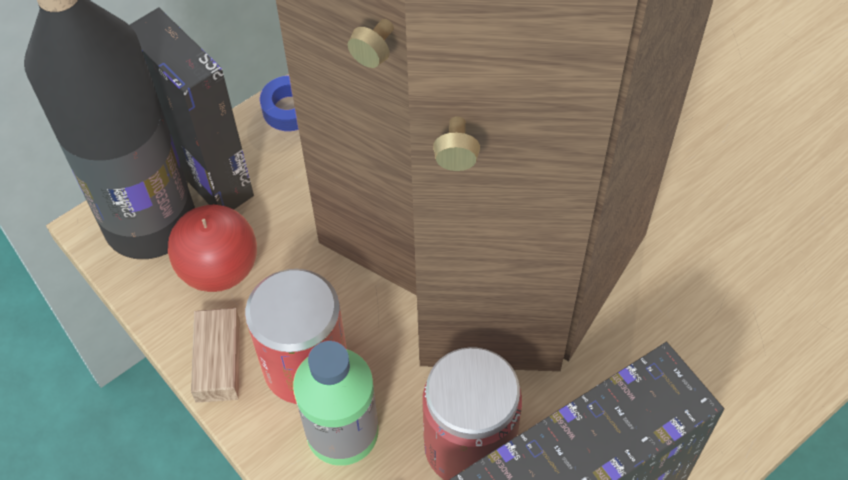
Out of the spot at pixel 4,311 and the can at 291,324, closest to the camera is the can at 291,324.
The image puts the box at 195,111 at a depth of 92.8 cm.
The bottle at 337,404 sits 84.3 cm from the camera.
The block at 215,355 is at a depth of 95.7 cm.
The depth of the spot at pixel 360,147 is 86.2 cm.
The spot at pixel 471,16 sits 60.2 cm from the camera.
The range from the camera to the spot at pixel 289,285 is 89.4 cm.
